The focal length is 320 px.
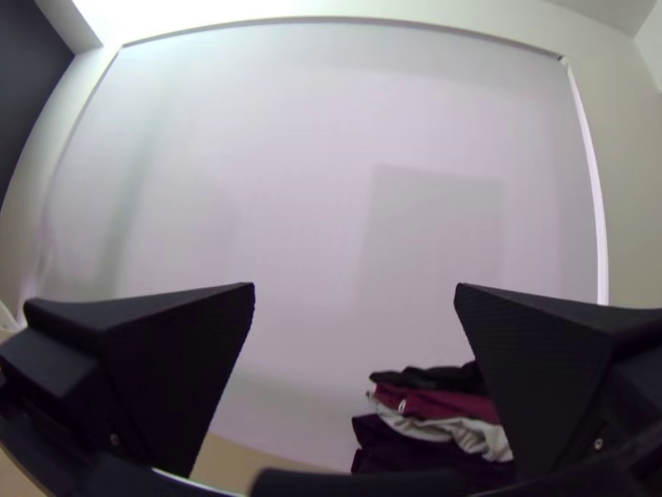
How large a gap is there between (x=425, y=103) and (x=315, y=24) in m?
0.496

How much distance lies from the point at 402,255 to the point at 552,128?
585 millimetres

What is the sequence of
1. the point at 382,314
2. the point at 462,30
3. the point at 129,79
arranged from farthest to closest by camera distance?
the point at 129,79 > the point at 462,30 > the point at 382,314

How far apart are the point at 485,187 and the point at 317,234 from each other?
422 mm

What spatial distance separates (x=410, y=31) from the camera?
0.811m

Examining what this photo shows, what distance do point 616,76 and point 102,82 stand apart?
85.06 inches

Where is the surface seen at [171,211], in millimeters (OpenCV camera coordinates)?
(-448, -92, 800)

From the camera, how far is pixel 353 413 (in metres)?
0.624

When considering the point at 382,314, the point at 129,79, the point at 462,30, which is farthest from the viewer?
the point at 129,79

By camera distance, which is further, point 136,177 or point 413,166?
point 136,177

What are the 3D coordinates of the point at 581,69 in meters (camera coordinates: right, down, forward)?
(0.871, -0.603, 0.706)

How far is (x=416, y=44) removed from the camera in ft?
2.614

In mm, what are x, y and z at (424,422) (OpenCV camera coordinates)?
(111, 225, 345)

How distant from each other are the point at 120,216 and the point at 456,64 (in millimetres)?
1125

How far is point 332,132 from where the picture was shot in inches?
30.59

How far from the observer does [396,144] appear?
744mm

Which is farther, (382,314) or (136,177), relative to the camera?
(136,177)

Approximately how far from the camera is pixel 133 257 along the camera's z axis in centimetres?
79.2

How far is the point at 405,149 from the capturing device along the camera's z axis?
73.9 cm

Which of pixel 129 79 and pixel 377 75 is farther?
pixel 129 79

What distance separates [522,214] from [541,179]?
0.122 m

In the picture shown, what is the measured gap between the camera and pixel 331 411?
63.3cm

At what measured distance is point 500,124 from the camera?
71.4 cm
